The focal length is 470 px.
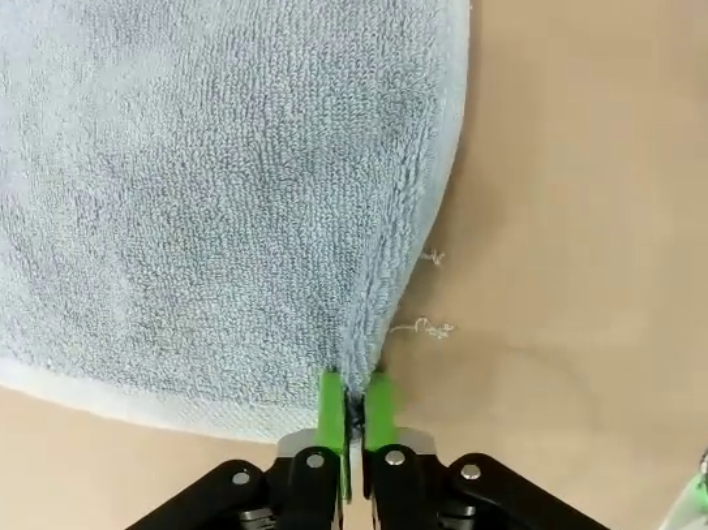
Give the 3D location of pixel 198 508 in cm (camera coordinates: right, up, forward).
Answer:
(-3.3, -5.1, 8.7)

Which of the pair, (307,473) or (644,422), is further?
(644,422)

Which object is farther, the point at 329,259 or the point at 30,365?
the point at 30,365

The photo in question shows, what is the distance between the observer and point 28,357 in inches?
7.10

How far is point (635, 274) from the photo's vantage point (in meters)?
0.128

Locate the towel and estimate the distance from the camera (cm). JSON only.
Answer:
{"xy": [204, 190], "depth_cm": 13.9}

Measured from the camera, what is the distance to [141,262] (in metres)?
0.152

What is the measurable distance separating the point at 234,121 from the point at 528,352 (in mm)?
115

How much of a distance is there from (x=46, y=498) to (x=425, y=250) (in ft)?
0.918

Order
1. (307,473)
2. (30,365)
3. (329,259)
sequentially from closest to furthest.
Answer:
(307,473)
(329,259)
(30,365)

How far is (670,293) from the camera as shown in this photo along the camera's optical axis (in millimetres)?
128

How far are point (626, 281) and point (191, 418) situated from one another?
0.545 ft

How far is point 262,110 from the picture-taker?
12.8cm

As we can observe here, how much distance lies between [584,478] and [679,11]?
16.9cm

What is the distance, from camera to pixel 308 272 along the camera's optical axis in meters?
0.143

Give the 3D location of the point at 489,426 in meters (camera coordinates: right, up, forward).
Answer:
(0.048, -0.057, 0.155)

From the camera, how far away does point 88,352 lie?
0.172m

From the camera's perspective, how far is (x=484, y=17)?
11.0 cm
